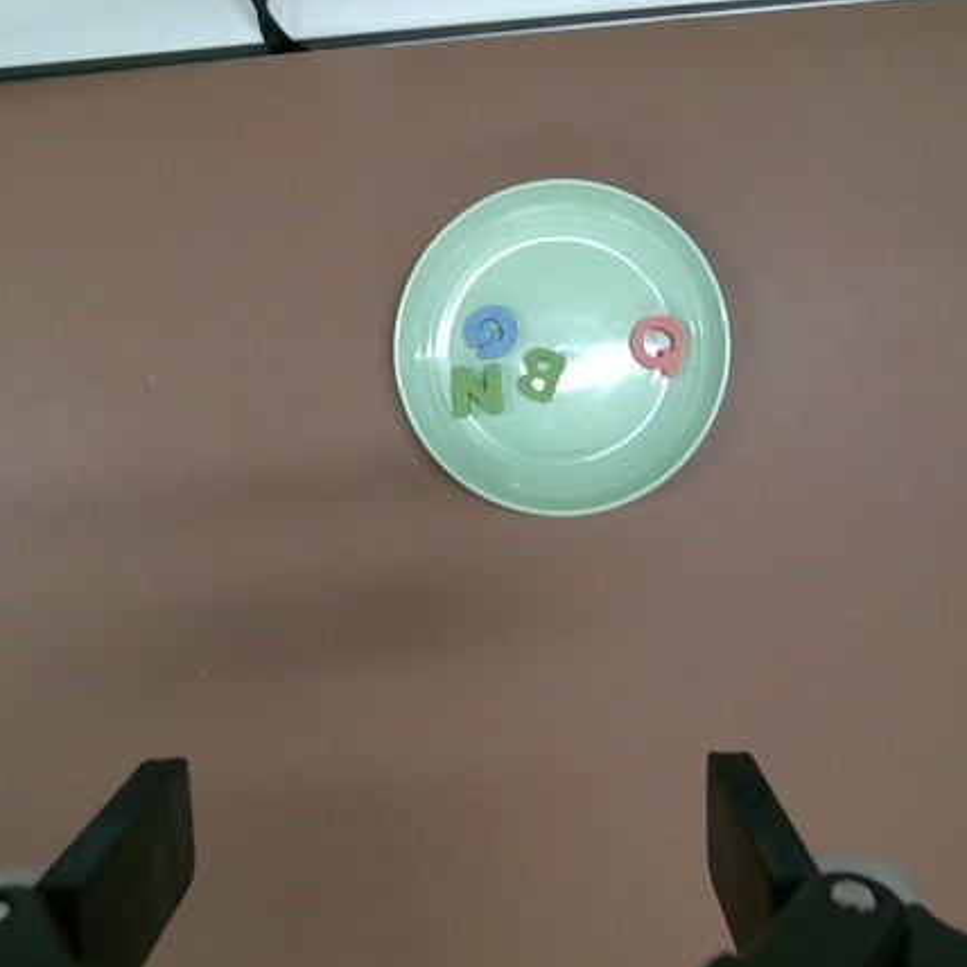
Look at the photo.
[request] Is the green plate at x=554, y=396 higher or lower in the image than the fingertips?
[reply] higher
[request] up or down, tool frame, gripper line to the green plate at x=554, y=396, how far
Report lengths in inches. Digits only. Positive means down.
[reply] -2.0
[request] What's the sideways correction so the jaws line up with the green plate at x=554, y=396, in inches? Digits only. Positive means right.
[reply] 1.7
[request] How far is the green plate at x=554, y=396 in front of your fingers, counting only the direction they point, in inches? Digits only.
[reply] 14.7
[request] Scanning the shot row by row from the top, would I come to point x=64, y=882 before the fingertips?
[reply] no
